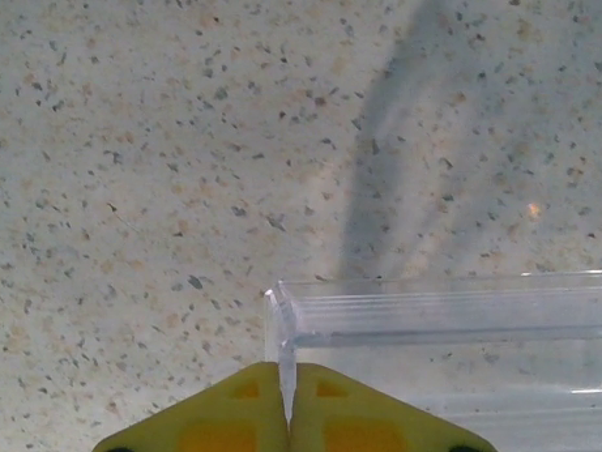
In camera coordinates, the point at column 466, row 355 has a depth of 16.7 centimetres.
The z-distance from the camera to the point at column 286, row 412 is 7.4 centimetres.
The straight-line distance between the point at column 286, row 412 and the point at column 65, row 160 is 11.2 centimetres.
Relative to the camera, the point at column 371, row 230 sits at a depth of 15.8 centimetres.
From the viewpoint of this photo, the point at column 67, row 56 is 14.3 centimetres away.
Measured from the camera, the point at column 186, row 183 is 15.3 centimetres away.
